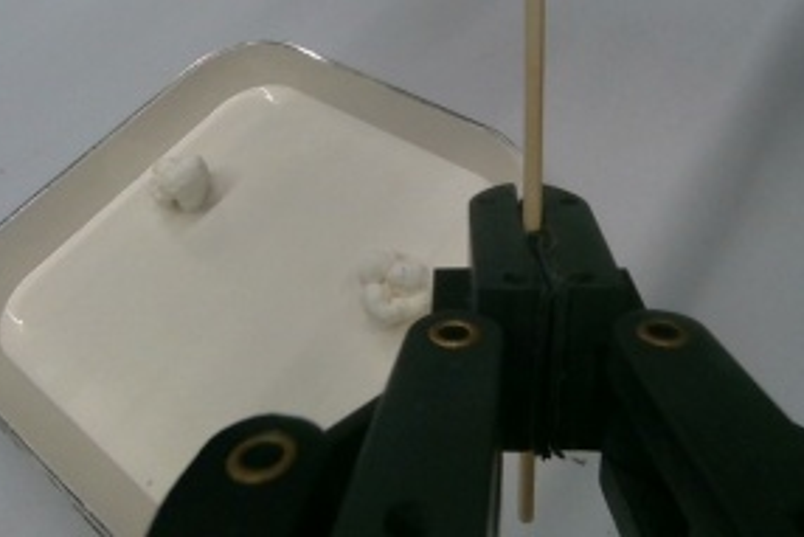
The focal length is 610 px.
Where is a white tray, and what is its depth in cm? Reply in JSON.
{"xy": [139, 321], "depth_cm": 19.4}
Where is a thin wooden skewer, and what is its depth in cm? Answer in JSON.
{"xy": [532, 206], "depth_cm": 9.3}
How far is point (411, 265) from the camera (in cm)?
18.2
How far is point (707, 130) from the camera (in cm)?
21.4
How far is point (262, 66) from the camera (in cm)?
24.6
